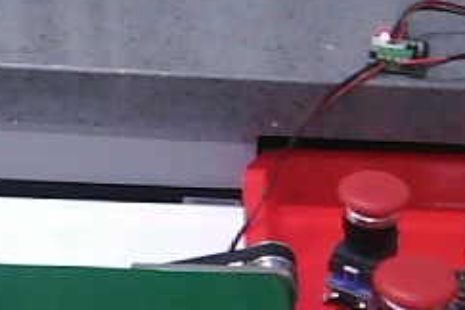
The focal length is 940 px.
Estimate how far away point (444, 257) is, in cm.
57.3
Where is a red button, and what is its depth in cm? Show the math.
Position in the image: (377, 194)
Edge pixels: (337, 194), (408, 194)
Size in pixels = 408 - 337 = 71 px
Physical size ≈ 3.6 cm
Distance = focal length * physical size / size in pixels = 940 * 3.6 / 71 = 47.7 cm
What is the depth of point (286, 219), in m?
0.604
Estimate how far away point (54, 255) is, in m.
0.569
